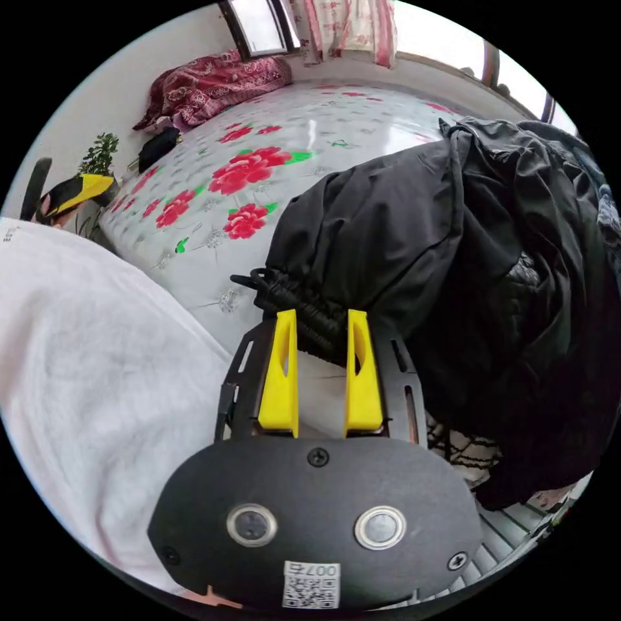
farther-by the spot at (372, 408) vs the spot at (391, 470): 1.0in.
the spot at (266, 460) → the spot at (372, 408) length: 1.7in.
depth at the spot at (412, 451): 1.7in.
